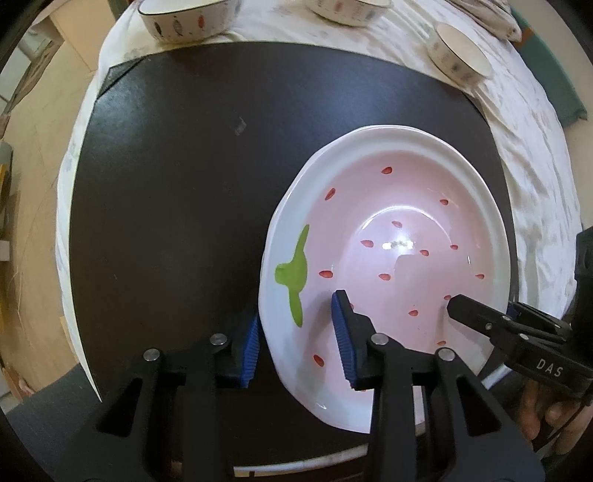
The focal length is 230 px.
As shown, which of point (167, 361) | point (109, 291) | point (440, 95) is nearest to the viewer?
point (167, 361)

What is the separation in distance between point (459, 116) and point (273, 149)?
0.232 metres

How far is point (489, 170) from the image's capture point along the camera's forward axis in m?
0.197

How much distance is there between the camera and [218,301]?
132 millimetres

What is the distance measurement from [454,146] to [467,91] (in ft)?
0.466

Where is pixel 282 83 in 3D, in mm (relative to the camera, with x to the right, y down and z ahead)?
(-13, -123, 152)

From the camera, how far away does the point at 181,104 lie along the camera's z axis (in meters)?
0.136

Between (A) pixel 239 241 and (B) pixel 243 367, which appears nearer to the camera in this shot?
(B) pixel 243 367

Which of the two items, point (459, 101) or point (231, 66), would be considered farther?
point (459, 101)

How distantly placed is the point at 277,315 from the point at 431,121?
227 mm

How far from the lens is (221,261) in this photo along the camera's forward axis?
13.4 centimetres

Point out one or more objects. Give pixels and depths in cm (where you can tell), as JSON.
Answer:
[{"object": "black mat", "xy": [185, 185], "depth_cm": 13.3}, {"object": "white tablecloth", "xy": [537, 148]}]

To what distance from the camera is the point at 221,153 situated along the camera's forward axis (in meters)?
0.139

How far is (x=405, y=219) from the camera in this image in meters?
0.141

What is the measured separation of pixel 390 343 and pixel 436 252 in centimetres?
9.9

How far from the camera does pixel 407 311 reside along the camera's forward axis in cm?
13.4

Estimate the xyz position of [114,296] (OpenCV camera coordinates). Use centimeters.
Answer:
(-12.8, 4.0, 11.7)

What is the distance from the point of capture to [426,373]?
0.200 ft
